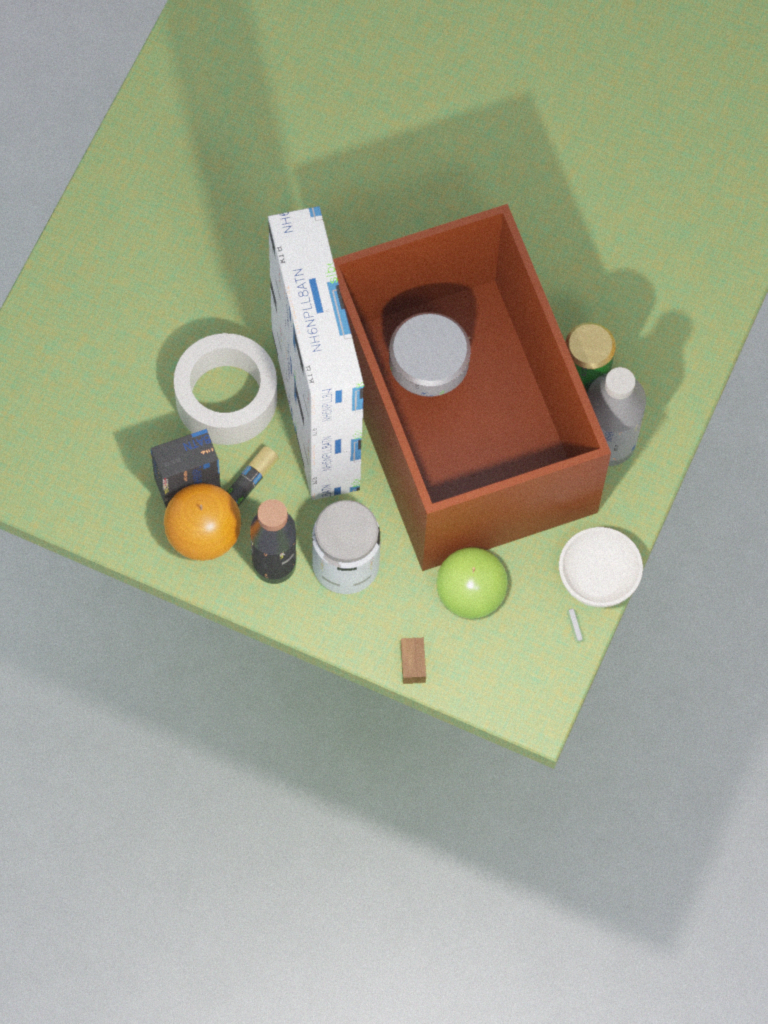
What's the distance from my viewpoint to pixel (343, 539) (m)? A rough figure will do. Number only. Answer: 3.4
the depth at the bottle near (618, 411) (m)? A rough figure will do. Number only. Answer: 3.4
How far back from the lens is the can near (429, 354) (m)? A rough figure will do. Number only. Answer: 3.4
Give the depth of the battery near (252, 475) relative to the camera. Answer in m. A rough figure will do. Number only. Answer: 3.5
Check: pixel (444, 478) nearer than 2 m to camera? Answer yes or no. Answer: no
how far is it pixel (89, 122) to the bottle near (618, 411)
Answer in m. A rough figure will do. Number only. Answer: 1.5
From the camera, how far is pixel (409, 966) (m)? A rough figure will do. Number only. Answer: 4.2
